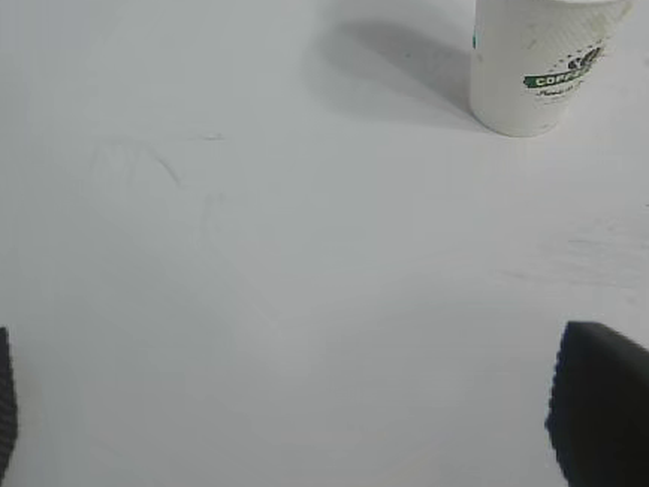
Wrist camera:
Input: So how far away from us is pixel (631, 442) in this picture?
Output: Looks like 10.5 centimetres.
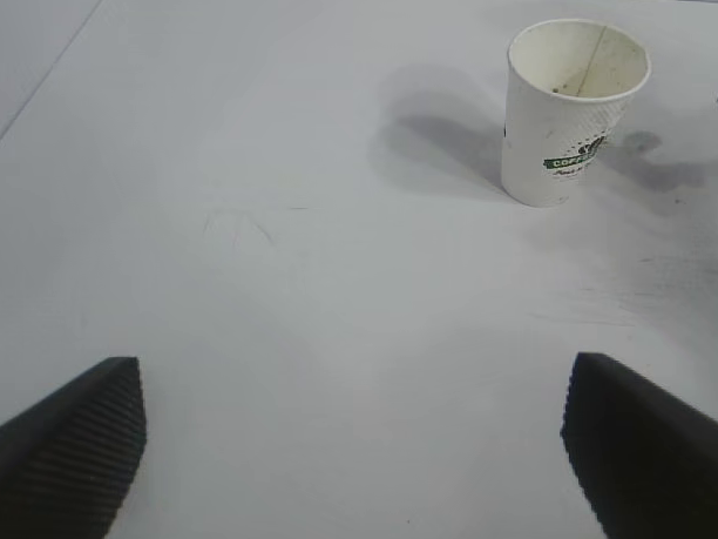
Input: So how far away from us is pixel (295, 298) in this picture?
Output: Looks like 42.3 centimetres.
